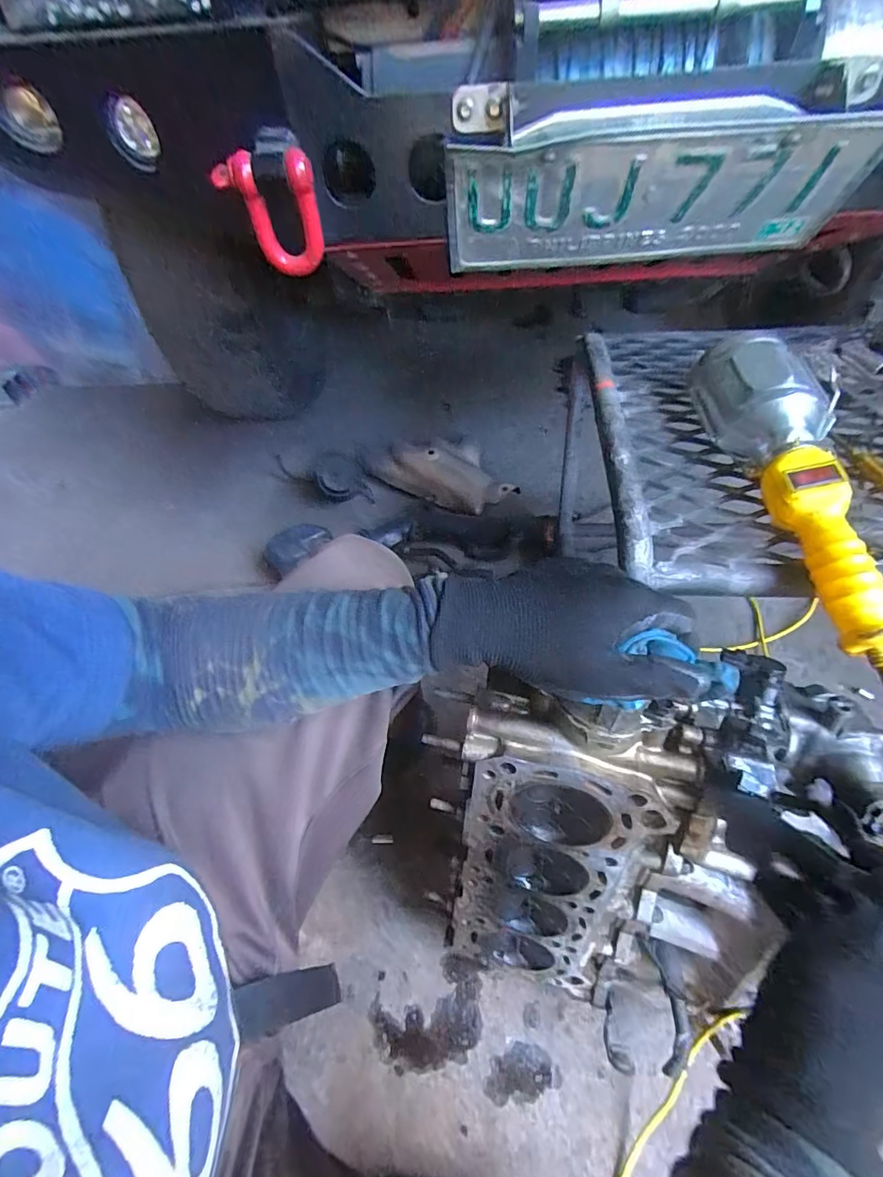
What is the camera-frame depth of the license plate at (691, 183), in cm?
48.3
